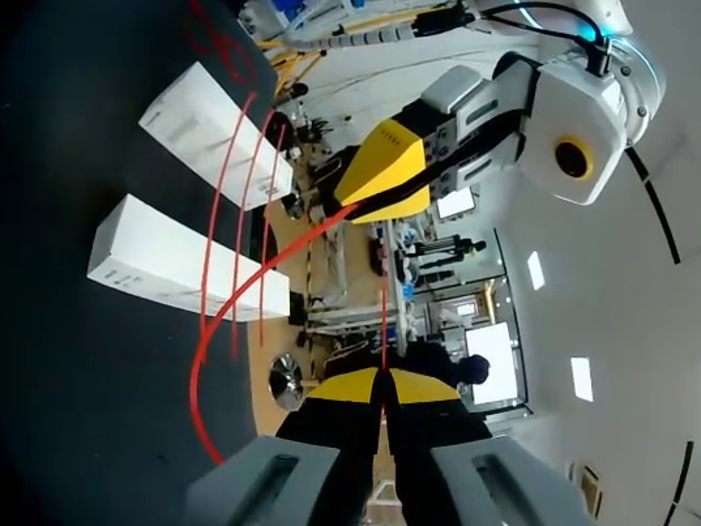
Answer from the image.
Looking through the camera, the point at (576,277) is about 2.39m away.
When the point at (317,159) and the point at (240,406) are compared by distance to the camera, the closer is the point at (240,406).
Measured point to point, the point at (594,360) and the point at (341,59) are 4.02m apart.
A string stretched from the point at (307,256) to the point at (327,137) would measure 1.53m.
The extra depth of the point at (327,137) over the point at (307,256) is 0.66m.
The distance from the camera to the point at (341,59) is 1.95m.
